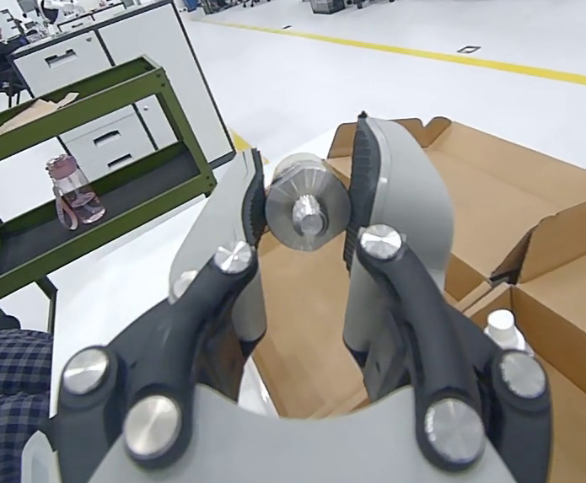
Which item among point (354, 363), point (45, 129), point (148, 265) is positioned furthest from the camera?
point (45, 129)

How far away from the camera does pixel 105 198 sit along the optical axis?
133.5cm

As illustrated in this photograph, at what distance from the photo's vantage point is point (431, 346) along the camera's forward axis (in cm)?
7.3

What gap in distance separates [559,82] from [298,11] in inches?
148.73

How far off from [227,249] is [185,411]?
0.035 metres

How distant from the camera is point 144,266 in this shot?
669mm

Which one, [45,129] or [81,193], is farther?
[81,193]

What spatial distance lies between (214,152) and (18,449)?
1.709 m

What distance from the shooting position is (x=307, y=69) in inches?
114.24

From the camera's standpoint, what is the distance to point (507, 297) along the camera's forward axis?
0.348m

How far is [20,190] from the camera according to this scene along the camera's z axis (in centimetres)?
265.4

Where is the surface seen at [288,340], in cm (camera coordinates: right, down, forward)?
(-0.9, 10.7, 47.0)

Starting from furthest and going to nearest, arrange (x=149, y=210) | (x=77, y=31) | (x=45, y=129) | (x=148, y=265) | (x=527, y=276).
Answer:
(x=77, y=31), (x=149, y=210), (x=45, y=129), (x=148, y=265), (x=527, y=276)

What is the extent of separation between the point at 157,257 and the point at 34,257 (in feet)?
2.230

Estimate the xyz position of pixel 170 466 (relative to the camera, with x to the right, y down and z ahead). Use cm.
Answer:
(-1.7, 3.1, 6.3)

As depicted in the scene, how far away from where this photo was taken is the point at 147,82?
961 mm

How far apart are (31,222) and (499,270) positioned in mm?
1377

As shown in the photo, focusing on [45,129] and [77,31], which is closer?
[45,129]

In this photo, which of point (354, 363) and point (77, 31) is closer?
point (354, 363)

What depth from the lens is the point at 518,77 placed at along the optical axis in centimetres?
185.0

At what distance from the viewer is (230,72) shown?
3430mm

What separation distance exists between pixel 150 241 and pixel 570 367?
616 millimetres

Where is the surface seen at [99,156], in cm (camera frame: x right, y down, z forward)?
(-97.2, -40.8, 198.0)
